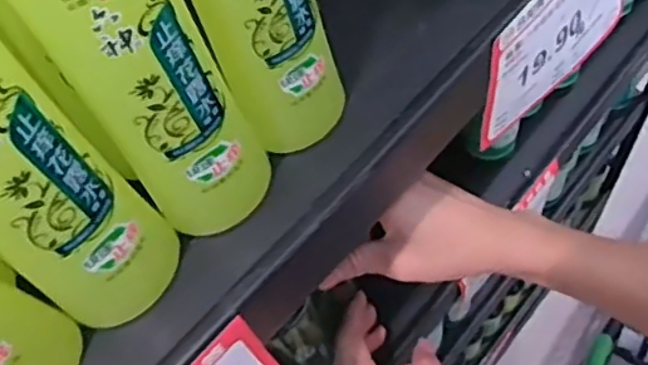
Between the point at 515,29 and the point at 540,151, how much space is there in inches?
13.69

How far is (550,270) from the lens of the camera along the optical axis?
1.372 ft

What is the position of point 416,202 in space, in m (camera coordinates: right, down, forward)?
(0.057, 0.012, 0.425)

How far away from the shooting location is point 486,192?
621 millimetres

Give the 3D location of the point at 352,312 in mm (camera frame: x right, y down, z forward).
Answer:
(23, 93, 517)

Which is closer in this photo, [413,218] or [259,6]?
[259,6]

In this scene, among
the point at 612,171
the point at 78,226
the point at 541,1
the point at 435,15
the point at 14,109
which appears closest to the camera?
the point at 14,109

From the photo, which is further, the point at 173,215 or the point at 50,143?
the point at 173,215

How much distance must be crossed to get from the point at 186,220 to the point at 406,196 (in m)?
0.157

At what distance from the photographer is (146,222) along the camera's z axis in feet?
0.975

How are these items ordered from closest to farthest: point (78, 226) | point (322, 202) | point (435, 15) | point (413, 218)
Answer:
point (78, 226) < point (322, 202) < point (435, 15) < point (413, 218)

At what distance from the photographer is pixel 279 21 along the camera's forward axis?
254mm

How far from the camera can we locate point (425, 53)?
346mm

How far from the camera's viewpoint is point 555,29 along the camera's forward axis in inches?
14.22

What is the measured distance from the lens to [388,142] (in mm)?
290

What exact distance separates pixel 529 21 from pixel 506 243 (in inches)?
6.02

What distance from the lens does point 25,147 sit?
209 millimetres

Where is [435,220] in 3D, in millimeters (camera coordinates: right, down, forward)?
(68, 23, 423)

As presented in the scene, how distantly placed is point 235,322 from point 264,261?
0.025 meters

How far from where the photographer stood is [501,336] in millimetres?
1124

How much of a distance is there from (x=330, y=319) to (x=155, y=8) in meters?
0.351

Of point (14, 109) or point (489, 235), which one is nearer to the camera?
point (14, 109)
